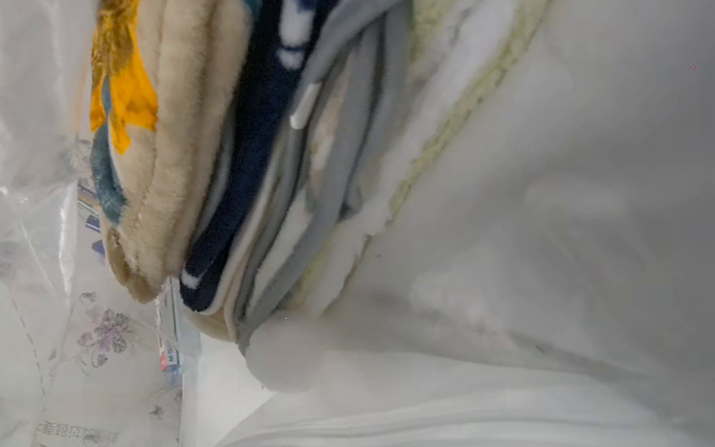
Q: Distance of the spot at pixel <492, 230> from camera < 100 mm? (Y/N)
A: N
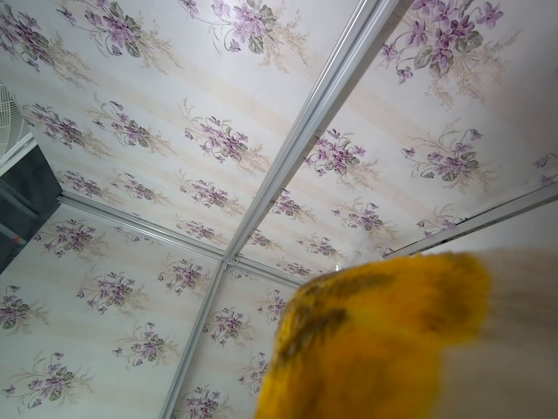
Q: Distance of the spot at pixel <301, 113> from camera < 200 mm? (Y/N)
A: N
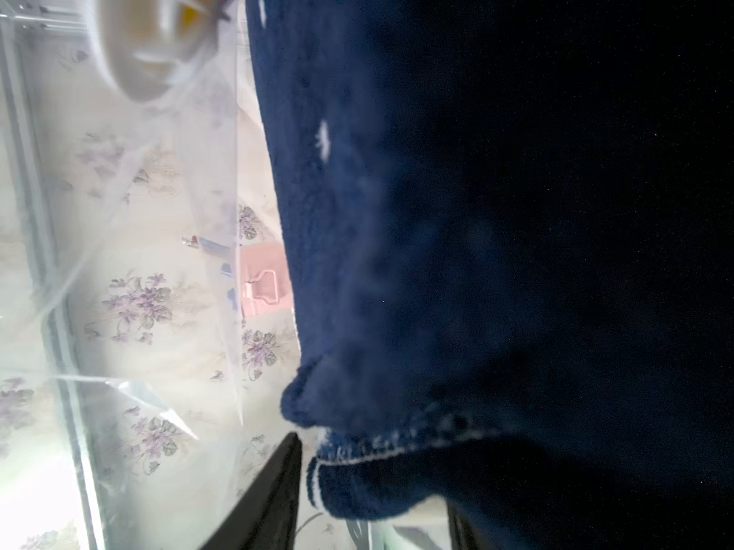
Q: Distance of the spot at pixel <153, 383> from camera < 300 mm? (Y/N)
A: N
